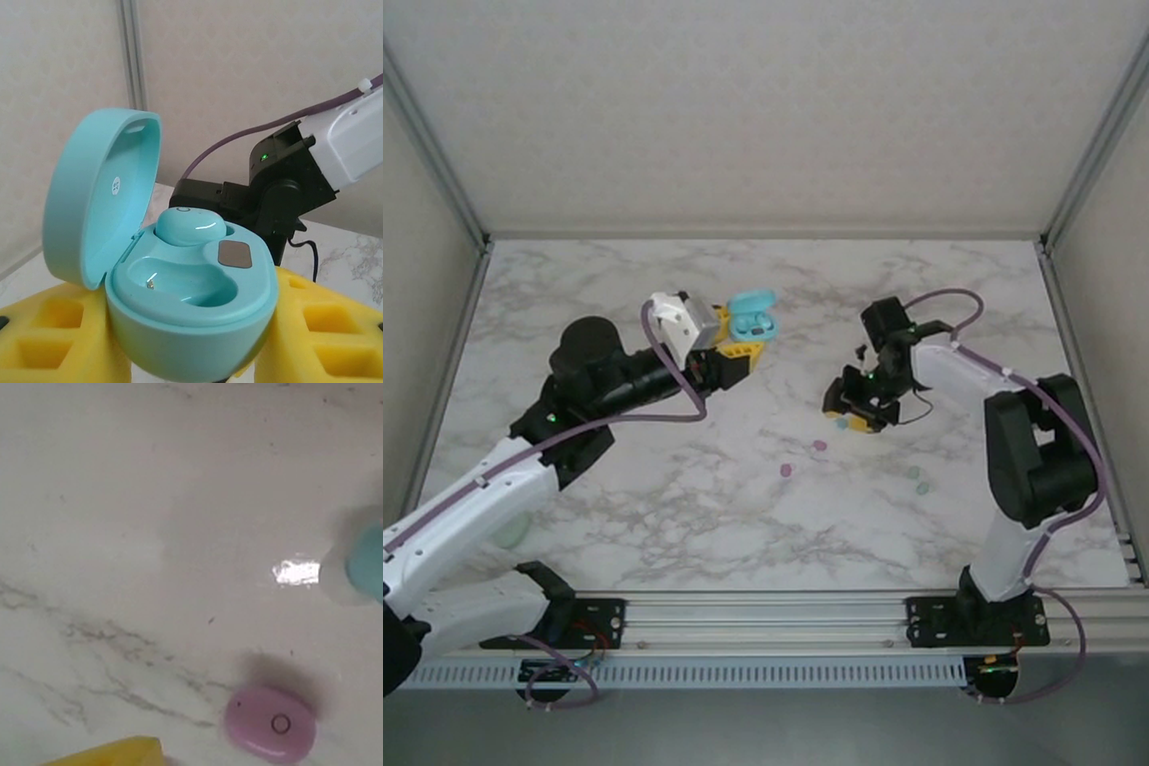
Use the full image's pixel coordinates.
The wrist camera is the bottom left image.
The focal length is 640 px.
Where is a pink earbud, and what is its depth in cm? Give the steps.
Position in the image: (270, 721)
Edge pixels: (227, 708), (315, 737)
Size in the image = sqrt((315 - 227)^2 + (737 - 708)^2) = 93 px
True size ≈ 2.1 cm
Depth = focal length * true size / size in the image = 640 * 2.1 / 93 = 14.5 cm
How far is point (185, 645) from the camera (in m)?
0.158
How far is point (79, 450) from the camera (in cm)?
14.3
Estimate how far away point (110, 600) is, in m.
0.163
